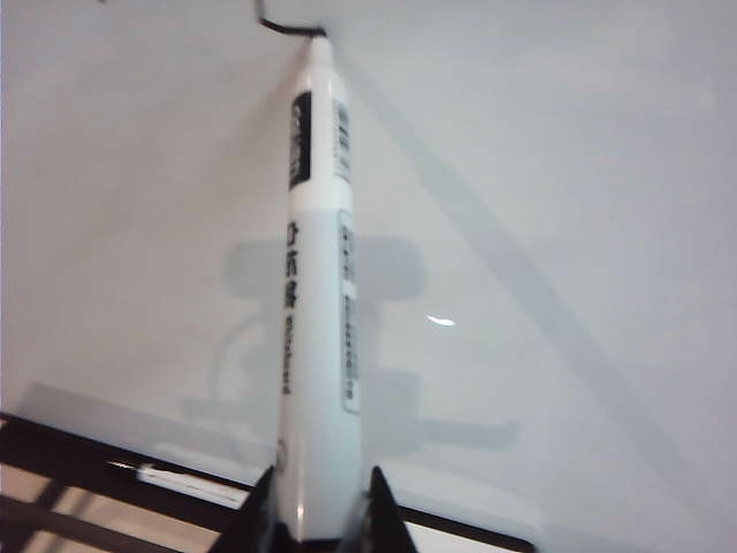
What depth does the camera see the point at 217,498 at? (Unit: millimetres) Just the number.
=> 418
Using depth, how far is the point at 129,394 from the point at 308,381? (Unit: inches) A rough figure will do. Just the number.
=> 12
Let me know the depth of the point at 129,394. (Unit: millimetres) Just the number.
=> 366
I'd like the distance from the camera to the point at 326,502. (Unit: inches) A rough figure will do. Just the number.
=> 3
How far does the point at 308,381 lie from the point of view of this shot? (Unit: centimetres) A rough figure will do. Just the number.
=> 10
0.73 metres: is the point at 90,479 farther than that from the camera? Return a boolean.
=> False
